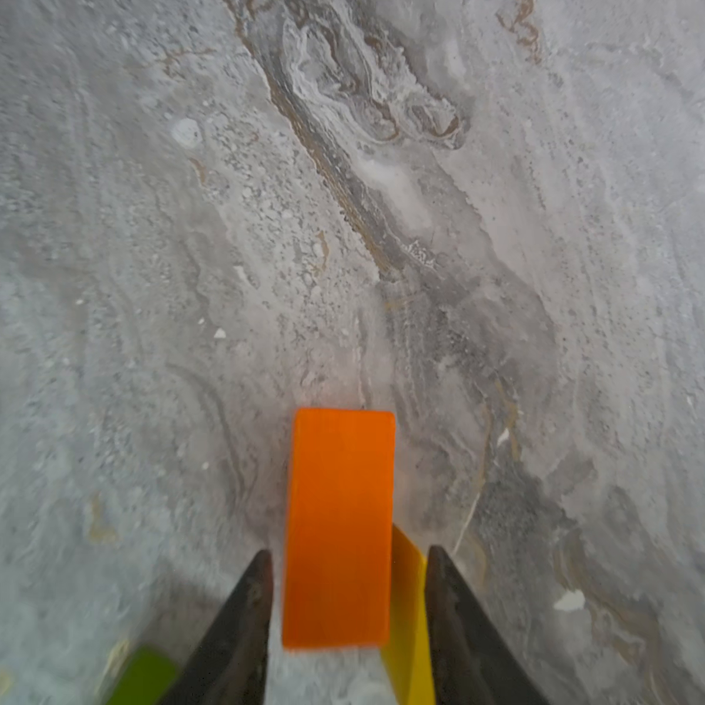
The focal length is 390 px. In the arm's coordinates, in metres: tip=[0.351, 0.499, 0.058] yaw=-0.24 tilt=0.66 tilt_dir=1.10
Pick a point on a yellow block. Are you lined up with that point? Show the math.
Yellow block: pixel (407, 597)
Spot straight below the gripper: (348, 557)
Error right in the picture ~ 0.016 m
Error up in the picture ~ -0.011 m
Picture right, in the arm's axes = (cos(yaw), sin(yaw)) = (cos(-0.24), sin(-0.24)) = (0.971, -0.238)
Picture up, in the arm's axes = (-sin(yaw), cos(yaw)) = (0.238, 0.971)
Move = error right * picture right + error up * picture up = 0.016 * (0.971, -0.238) + (-0.011) * (0.238, 0.971) = (0.013, -0.014) m
Target = tip + move = (0.351, 0.499) + (0.013, -0.014) = (0.364, 0.485) m
Distance to move = sqrt(0.013**2 + (-0.014)**2) = 0.019 m
Lined up (within 0.02 m)? 0.019 < 0.02, so yes
